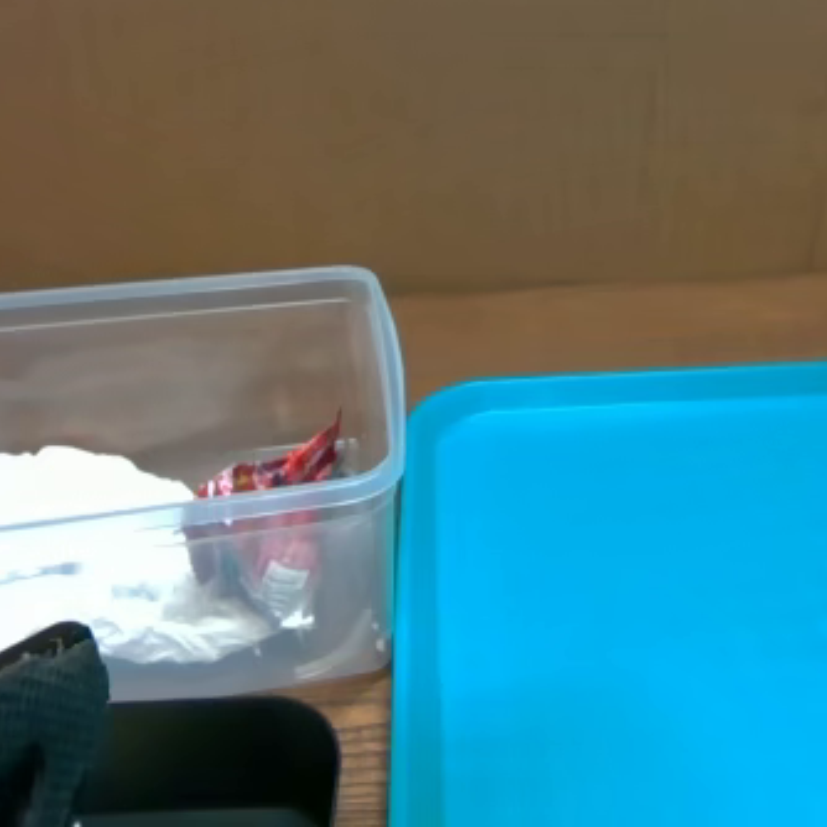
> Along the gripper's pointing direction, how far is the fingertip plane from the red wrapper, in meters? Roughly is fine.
0.13 m
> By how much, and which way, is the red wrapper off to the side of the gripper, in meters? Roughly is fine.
0.07 m left
